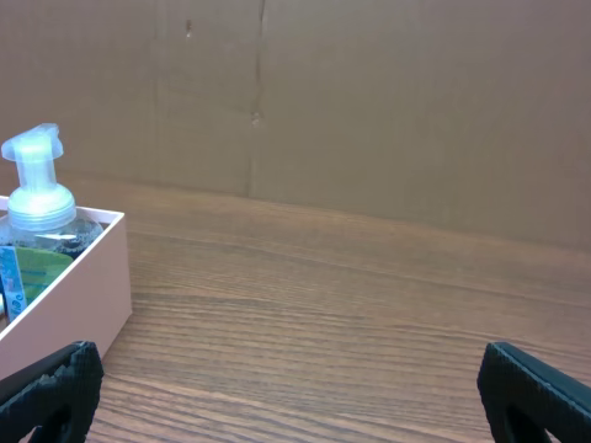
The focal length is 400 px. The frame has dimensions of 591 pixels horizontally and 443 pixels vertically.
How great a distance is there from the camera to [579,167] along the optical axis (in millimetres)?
573

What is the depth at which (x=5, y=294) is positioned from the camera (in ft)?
0.97

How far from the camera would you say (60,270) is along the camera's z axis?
28.5cm

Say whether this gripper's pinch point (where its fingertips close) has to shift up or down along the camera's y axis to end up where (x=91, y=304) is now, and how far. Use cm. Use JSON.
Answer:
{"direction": "down", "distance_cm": 2.7}

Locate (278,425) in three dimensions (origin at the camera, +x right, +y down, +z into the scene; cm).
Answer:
(-1.2, 14.6, 28.6)

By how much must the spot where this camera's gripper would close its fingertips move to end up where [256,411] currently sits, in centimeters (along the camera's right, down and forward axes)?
(-2.6, 10.6, 19.9)

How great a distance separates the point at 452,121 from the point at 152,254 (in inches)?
17.13

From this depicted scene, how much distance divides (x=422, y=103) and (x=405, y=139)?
0.05 meters

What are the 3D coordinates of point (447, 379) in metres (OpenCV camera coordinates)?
(0.131, 0.136, 0.346)

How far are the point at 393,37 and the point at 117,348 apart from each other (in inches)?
18.92

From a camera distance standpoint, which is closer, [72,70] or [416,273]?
[416,273]

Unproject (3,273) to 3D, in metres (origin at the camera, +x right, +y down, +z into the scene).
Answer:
(-0.215, 0.039, 0.286)

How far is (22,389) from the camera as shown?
0.07 m

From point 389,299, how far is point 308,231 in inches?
6.42

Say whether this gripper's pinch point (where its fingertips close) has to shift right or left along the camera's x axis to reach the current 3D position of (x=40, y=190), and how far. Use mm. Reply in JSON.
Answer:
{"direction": "left", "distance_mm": 174}

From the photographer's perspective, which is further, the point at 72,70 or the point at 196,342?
the point at 72,70

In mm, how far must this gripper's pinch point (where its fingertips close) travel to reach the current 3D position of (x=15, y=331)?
188

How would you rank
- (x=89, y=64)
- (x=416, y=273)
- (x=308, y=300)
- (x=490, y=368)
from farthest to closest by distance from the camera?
(x=89, y=64), (x=416, y=273), (x=308, y=300), (x=490, y=368)

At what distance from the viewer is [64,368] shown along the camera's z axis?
0.263 ft

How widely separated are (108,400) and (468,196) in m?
0.54

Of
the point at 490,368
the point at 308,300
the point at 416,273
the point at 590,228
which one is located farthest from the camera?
the point at 590,228

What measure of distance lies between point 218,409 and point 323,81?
430 millimetres

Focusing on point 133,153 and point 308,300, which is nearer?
point 308,300

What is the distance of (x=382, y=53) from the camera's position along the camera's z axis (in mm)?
528

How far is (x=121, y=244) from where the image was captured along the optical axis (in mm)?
326

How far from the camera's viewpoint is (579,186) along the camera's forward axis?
0.58 meters

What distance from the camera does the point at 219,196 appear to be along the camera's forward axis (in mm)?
629
